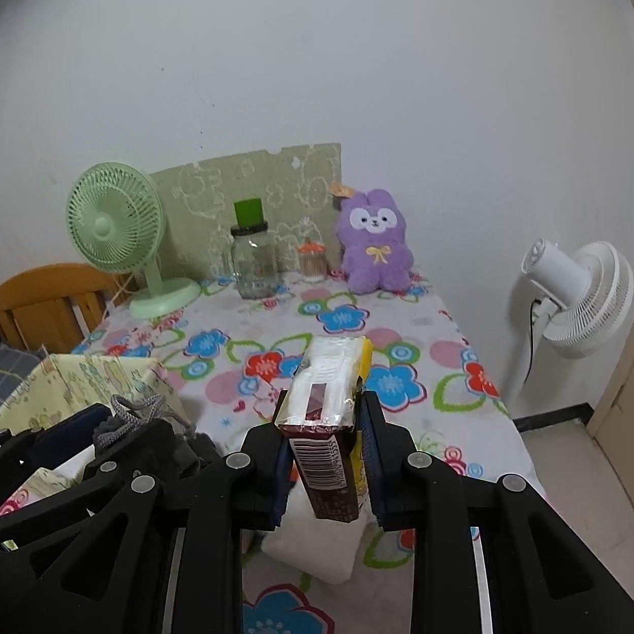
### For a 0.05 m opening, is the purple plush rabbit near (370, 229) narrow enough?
no

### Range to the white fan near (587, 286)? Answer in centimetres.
It's 49.9 cm away.

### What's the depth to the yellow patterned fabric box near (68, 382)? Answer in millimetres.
About 288 mm from the camera.

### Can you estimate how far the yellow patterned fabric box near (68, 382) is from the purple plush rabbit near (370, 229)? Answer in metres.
That's roughly 0.551 m.

